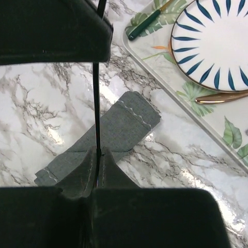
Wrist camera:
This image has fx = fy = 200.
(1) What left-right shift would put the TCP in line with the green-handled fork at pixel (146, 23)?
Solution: Right by 8.5 centimetres.
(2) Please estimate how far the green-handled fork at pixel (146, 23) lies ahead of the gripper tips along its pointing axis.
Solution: 34.0 centimetres.
